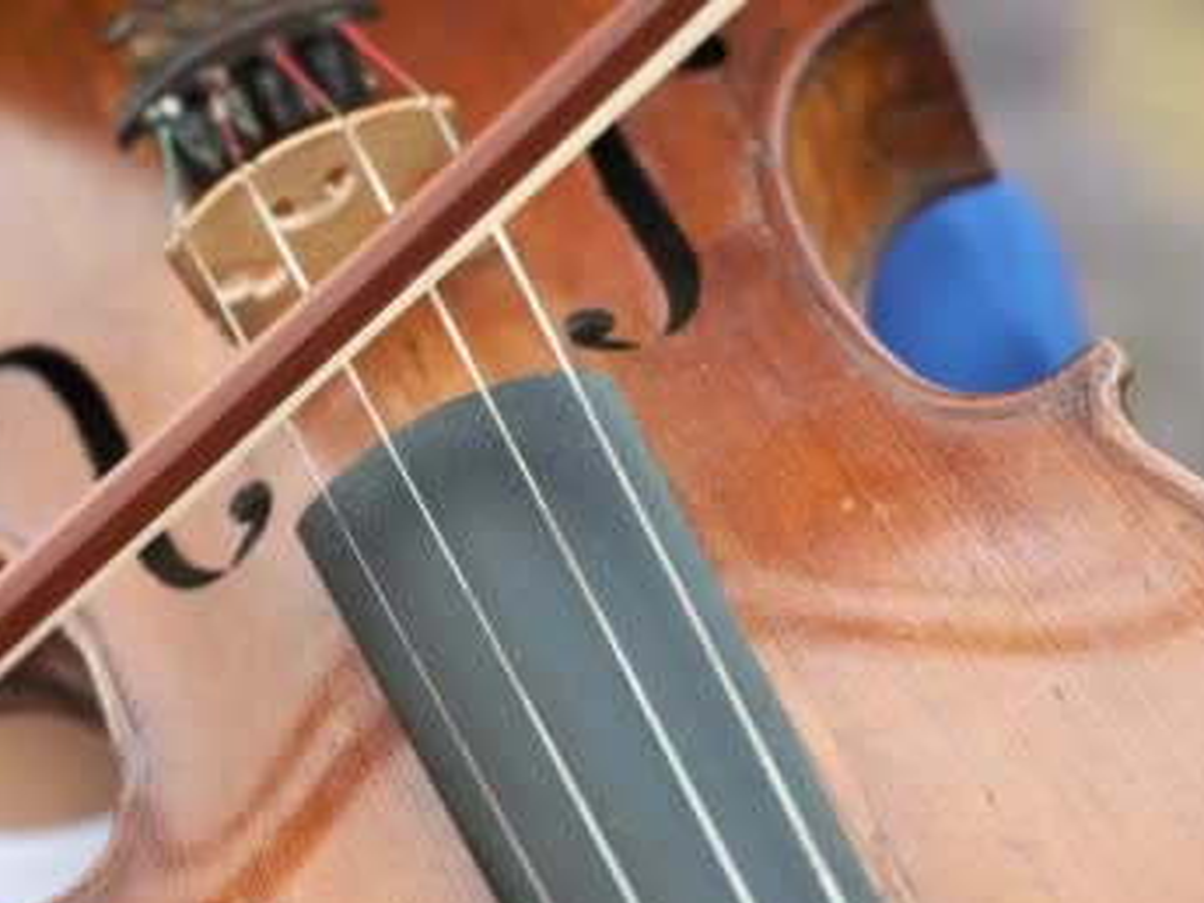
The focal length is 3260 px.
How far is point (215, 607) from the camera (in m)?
0.406
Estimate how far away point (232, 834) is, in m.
0.379
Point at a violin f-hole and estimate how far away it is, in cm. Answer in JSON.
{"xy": [99, 453], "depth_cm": 44.0}
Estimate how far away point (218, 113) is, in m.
0.447
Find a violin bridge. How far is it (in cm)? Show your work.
Pixel: (302, 208)
Edges: (187, 288), (449, 103)
Span in the image = √((449 − 187)² + (288 − 103)²) = 321 px
True span ≈ 4.2 cm
Depth = focal length × true span ÷ span in the image = 3260 × 4.2 ÷ 321 = 42.7 cm
